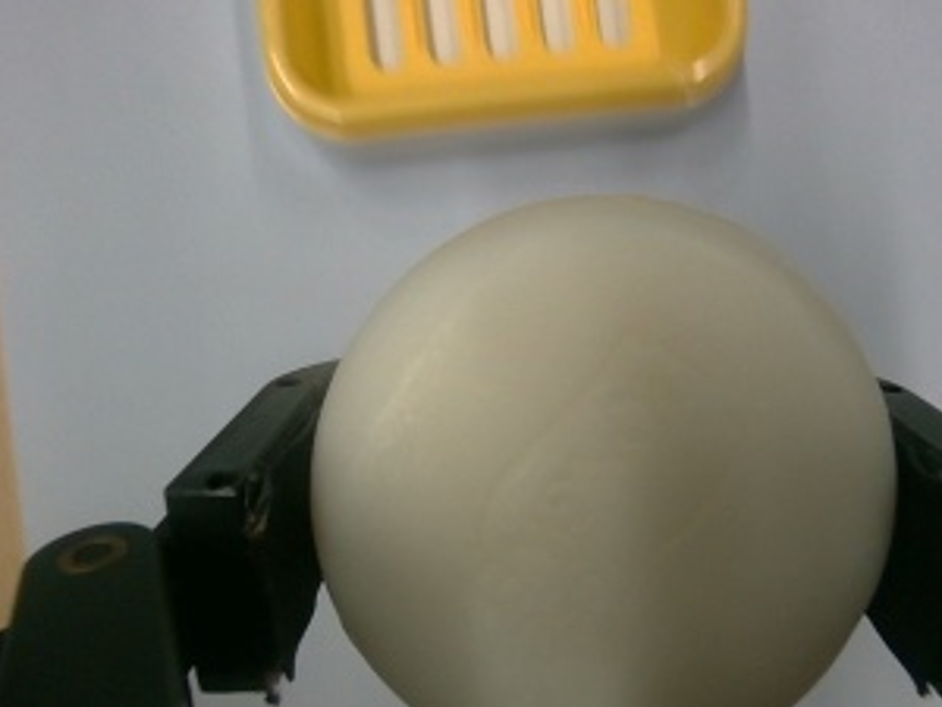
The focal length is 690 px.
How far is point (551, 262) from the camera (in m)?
0.065
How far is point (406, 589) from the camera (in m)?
0.066
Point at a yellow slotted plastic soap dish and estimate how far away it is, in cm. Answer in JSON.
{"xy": [494, 64], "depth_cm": 20.5}
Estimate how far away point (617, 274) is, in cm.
6.4
